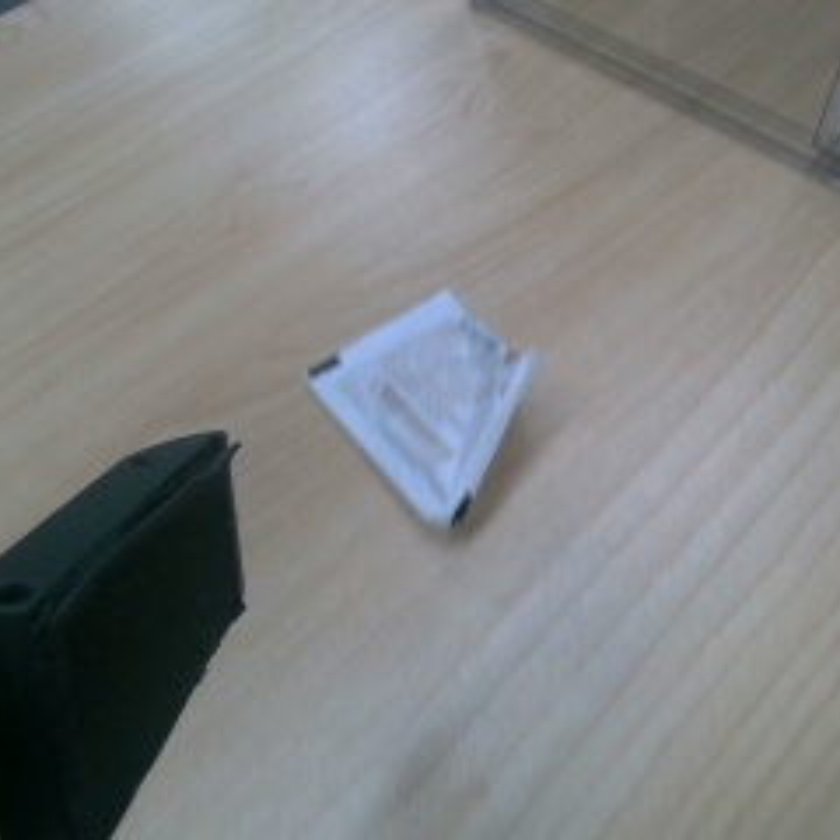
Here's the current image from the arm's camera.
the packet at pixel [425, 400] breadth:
5.1 cm
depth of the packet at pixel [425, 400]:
20.9 cm
